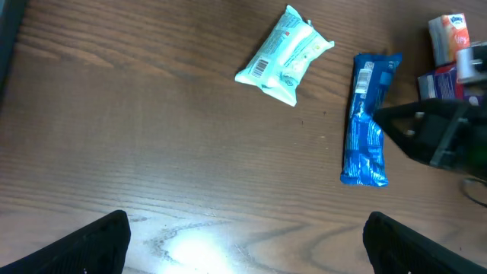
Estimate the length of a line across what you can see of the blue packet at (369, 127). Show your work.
True size ≈ 18.5 cm
Edge pixels: (363, 184), (378, 55)
Size in pixels = sqrt((378 - 363)^2 + (184 - 55)^2) = 130 px
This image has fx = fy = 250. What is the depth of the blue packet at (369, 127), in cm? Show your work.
Depth = focal length * true size / size in pixels = 250 * 18.5 / 130 = 35.6 cm
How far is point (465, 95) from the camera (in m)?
0.338
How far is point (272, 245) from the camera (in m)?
0.344
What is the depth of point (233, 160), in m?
0.333
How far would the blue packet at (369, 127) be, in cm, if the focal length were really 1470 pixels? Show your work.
Depth = focal length * true size / size in pixels = 1470 * 18.5 / 130 = 209.2 cm
